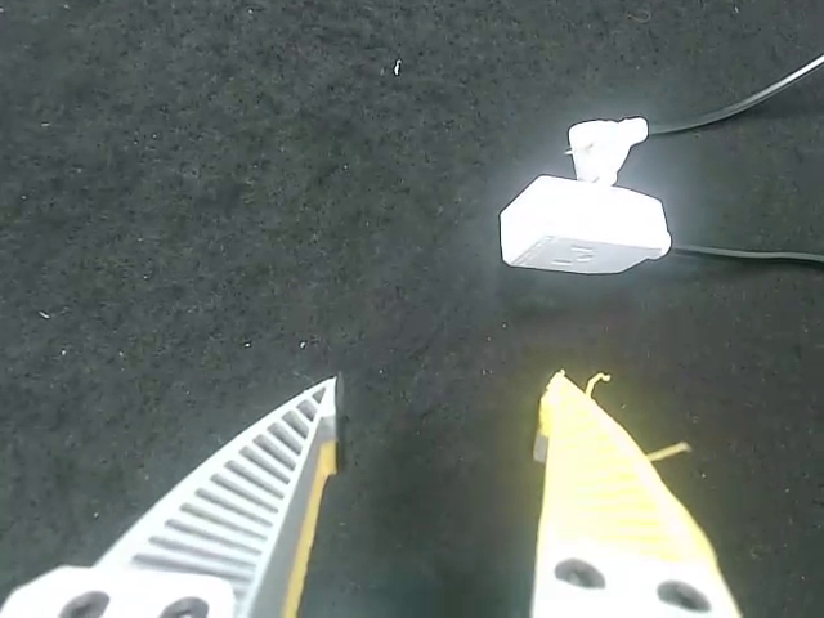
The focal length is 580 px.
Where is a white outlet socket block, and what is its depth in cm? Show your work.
Position in the image: (568, 225)
Opposite edges: (499, 217), (670, 236)
Span in pixels = √((670 − 499)² + (236 − 217)²) = 172 px
Actual span ≈ 5.6 cm
Depth = focal length × actual span / span in pixels = 580 × 5.6 / 172 = 18.9 cm
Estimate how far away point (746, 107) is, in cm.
25.9
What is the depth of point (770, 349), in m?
0.22
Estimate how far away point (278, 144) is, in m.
0.20
